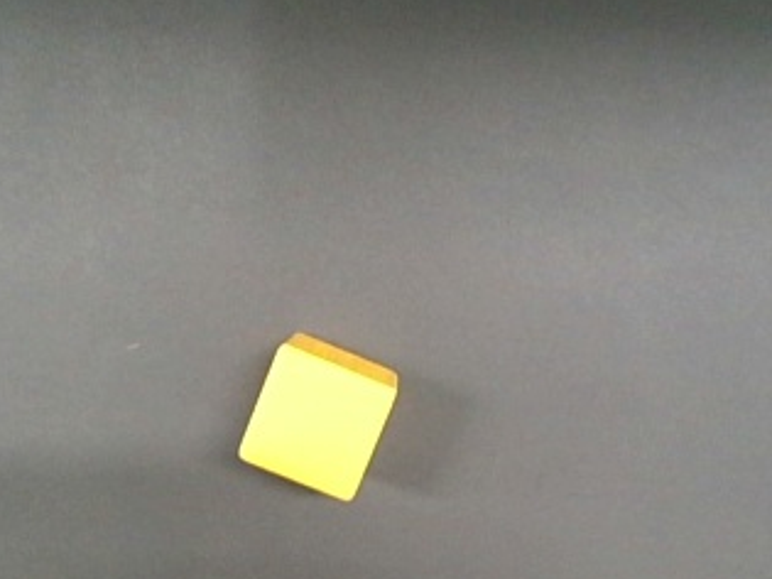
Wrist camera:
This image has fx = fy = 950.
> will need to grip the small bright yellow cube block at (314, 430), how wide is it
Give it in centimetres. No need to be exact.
That'd be about 5 centimetres.
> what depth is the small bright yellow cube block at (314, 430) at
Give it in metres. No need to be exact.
It's 0.38 metres away.
